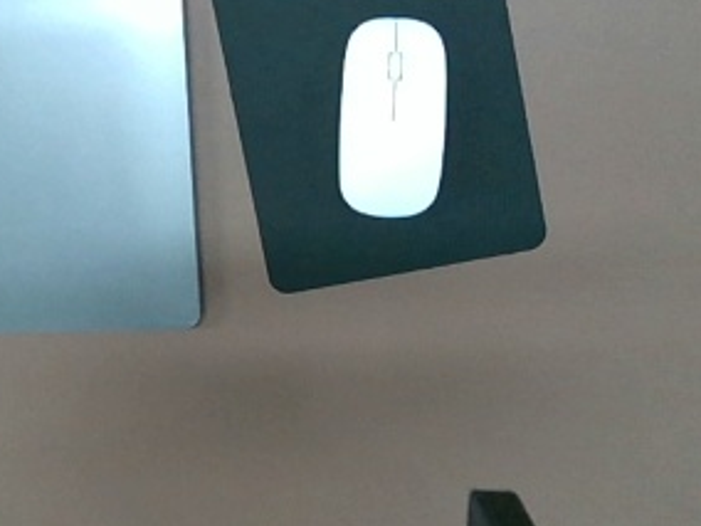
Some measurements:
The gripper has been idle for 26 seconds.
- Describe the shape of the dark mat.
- It looks like a flat rectangle with rounded corners, though its top edge is out of view.
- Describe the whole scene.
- A white computer mouse rests on a dark mouse pad on a plain brownish surface. To the left is part of a flat silver object that looks like a closed laptop. A small dark shape pokes in at the bottom edge, probably part of the gripper.
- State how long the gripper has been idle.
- 26 seconds
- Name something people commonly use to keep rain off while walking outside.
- An umbrella
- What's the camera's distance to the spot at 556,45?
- It's roughly 0.545 m from the lens.
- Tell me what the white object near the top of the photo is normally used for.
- It is a computer mouse, used to move the pointer and click on things on a screen.
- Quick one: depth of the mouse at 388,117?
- I'd estimate 0.547 m.
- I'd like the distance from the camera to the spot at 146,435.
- Approximately 0.593 m.
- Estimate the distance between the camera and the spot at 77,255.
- It's about 0.555 m away.
